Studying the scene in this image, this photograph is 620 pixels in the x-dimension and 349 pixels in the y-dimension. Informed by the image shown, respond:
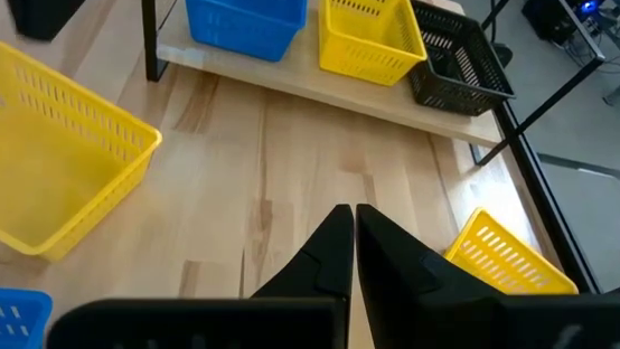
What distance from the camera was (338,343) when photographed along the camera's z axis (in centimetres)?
4.0

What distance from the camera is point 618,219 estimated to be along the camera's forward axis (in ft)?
6.11

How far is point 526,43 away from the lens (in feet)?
8.85

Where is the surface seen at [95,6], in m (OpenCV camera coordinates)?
(-0.236, -0.186, 0.406)

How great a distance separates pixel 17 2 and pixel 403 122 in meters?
0.33

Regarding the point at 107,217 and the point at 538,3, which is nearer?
the point at 107,217

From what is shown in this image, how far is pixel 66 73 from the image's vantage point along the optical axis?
347 mm

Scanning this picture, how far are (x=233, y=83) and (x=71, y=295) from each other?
0.25 m

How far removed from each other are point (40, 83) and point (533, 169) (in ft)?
1.71

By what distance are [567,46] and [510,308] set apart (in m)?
3.67

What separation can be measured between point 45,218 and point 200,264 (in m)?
0.12

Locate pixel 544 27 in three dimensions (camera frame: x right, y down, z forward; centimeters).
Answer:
(188.1, -118.0, 279.9)

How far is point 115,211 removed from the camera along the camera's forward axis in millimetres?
290

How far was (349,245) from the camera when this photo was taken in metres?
0.08

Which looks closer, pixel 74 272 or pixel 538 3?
pixel 74 272

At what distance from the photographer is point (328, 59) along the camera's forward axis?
377mm

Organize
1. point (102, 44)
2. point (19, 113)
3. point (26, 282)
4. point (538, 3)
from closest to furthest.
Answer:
point (26, 282) → point (19, 113) → point (102, 44) → point (538, 3)

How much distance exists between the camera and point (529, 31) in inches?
110.91

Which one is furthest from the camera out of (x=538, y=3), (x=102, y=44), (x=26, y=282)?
(x=538, y=3)

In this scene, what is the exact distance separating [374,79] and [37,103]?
1.020 feet

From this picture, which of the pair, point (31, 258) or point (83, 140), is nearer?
point (31, 258)

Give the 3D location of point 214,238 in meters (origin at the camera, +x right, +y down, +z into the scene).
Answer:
(-0.077, 0.052, 0.302)

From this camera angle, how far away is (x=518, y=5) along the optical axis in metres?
3.06
